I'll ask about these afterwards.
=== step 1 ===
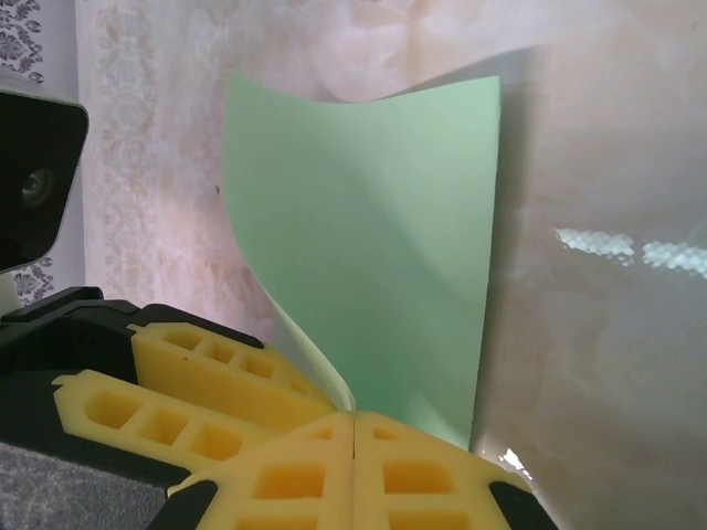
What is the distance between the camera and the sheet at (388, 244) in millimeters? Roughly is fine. Depth: 109 millimeters.
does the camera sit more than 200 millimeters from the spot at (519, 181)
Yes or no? no
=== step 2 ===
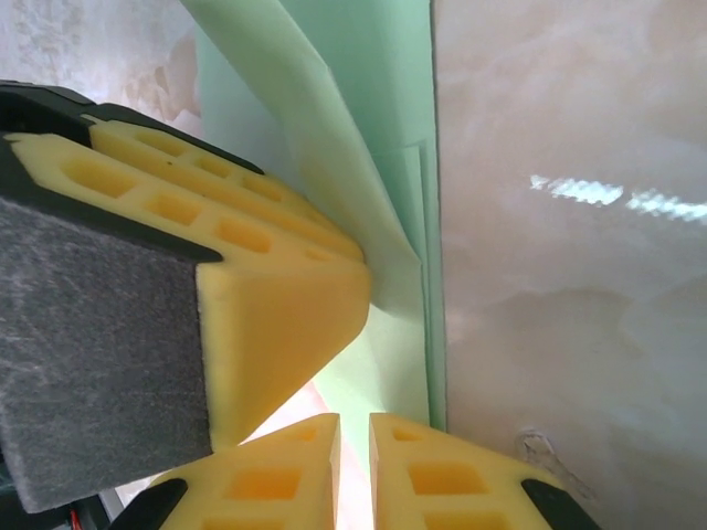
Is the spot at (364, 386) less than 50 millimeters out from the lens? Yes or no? no
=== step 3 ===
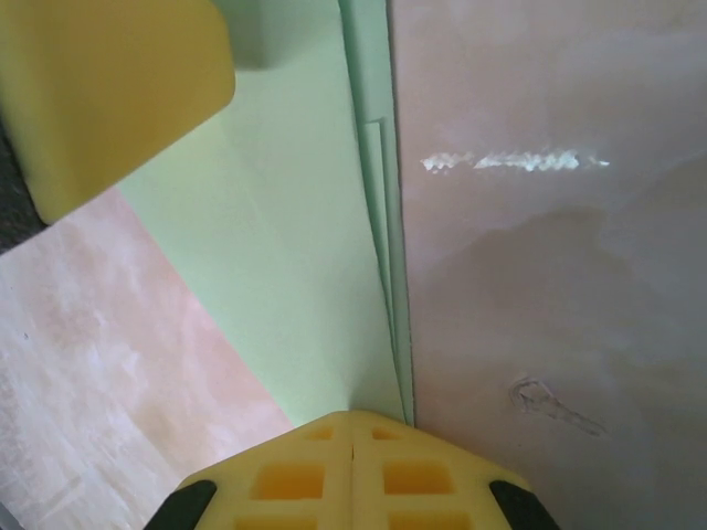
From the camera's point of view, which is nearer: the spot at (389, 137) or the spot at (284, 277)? The spot at (389, 137), it seems.
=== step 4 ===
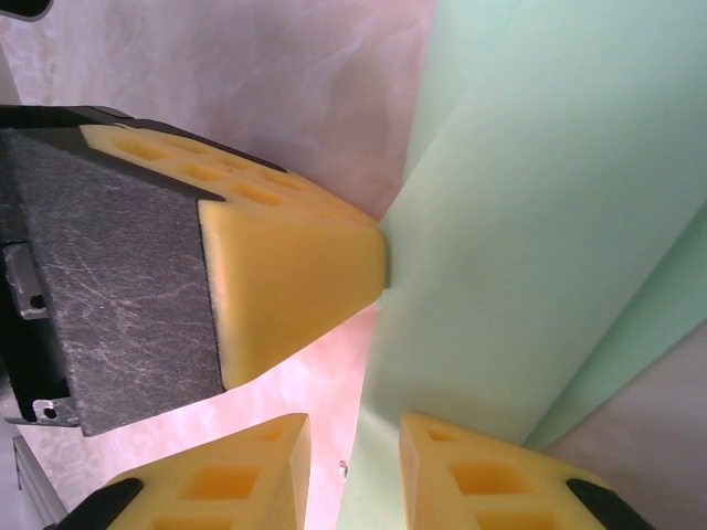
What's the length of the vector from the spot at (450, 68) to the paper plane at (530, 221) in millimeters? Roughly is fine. Around 35 millimeters.
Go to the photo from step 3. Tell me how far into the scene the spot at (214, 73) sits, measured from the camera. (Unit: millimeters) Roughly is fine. It's 72 millimeters away.
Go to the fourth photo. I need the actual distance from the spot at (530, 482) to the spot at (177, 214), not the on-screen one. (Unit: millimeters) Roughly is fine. It's about 64 millimeters.
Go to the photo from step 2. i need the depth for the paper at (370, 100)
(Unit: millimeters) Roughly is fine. It's about 90 millimeters away.
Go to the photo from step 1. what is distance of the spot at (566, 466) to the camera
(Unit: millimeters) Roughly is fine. I'd estimate 81 millimeters.
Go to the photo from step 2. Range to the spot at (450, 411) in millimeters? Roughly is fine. 85 millimeters from the camera.
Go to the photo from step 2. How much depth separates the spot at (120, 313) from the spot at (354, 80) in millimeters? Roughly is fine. 36 millimeters farther.
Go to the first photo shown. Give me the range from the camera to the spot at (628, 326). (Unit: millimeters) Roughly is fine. 72 millimeters.
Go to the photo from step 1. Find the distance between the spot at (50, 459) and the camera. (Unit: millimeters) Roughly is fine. Close to 73 millimeters.
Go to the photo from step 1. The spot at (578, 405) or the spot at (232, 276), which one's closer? The spot at (578, 405) is in front.
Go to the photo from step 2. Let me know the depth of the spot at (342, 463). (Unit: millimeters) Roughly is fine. Estimated at 112 millimeters.
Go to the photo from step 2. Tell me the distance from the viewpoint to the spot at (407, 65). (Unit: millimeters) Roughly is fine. Maybe 82 millimeters.
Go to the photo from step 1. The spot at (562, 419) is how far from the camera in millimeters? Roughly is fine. The depth is 81 millimeters.
